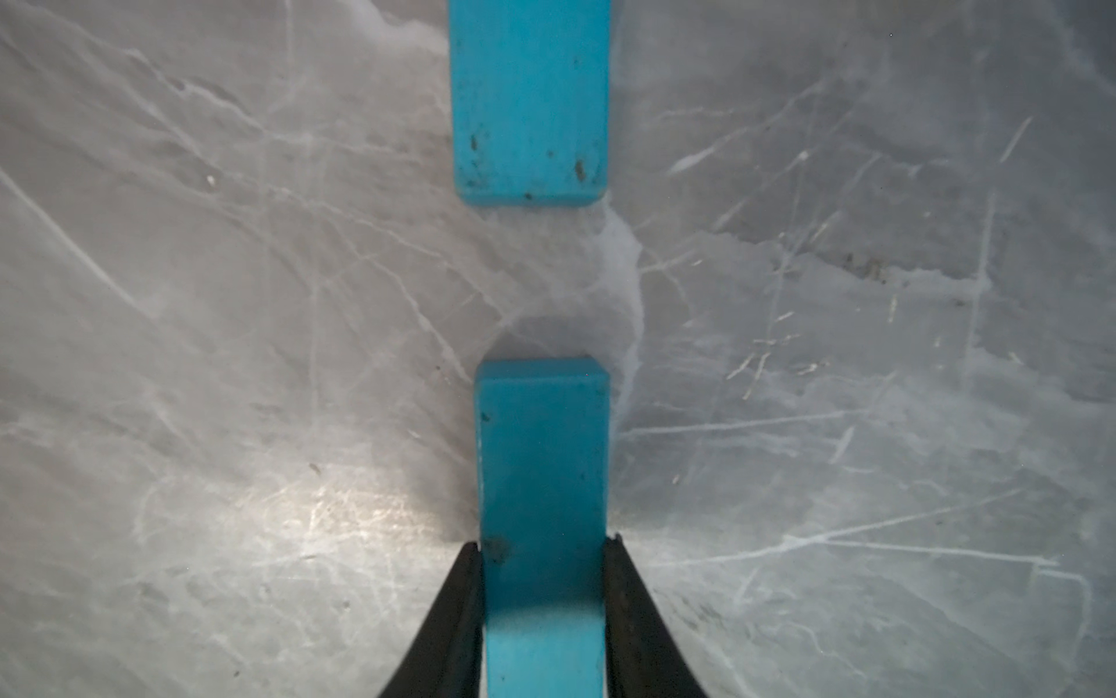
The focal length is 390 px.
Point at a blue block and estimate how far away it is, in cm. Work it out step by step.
Position in the image: (529, 49)
Opposite edges: (451, 102), (607, 102)
Apparent size = 607 - 451 = 156 px
Physical size: about 2.9 cm
Depth = focal length * physical size / apparent size = 390 * 2.9 / 156 = 7.2 cm
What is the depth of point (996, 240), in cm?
10.4
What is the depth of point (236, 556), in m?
0.099
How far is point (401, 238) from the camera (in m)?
0.089
